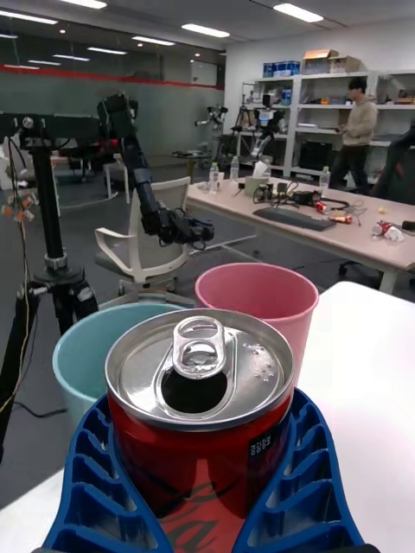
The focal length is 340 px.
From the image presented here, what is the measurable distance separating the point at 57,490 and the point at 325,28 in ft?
26.197

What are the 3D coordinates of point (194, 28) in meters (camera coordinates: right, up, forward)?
(-0.207, 4.772, 6.410)

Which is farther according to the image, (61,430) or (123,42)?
(123,42)

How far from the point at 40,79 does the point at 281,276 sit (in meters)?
7.338

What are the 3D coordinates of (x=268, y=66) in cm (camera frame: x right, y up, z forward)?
(128.5, 435.6, 691.0)

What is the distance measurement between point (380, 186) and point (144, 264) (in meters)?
2.170

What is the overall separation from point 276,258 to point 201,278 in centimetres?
297.6

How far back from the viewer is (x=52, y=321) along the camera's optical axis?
7.530 feet

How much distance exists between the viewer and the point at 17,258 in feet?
10.462

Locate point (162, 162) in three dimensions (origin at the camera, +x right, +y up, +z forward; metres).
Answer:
(-0.965, 2.548, 7.484)

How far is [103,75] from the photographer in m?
6.572

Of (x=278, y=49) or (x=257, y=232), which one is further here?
(x=278, y=49)

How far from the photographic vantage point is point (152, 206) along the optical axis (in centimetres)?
64.0

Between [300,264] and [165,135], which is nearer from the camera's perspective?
[300,264]

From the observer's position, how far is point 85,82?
254.21 inches

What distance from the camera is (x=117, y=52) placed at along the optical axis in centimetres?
658.1

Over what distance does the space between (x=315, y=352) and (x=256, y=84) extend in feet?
25.795

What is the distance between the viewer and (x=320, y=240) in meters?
1.609

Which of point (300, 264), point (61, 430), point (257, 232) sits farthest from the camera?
point (257, 232)

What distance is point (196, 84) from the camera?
750.5 cm

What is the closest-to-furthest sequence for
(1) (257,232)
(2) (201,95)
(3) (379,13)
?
(1) (257,232) → (3) (379,13) → (2) (201,95)

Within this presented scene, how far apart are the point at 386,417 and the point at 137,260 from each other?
162.7cm

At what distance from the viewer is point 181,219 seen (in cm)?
69.5
